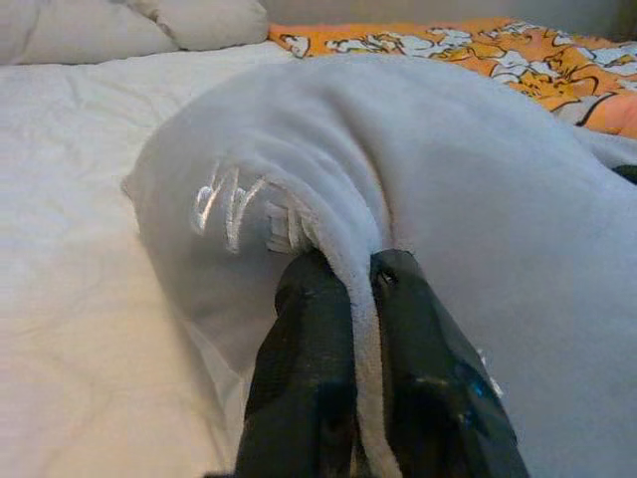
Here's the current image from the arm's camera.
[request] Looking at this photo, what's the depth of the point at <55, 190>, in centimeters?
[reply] 44.8
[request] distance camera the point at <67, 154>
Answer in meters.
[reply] 0.514
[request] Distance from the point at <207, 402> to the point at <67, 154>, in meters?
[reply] 0.417
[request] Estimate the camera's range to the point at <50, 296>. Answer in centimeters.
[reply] 32.3
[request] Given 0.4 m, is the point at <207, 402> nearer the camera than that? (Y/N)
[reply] Y.
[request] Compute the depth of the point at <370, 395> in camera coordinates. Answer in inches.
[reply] 2.8
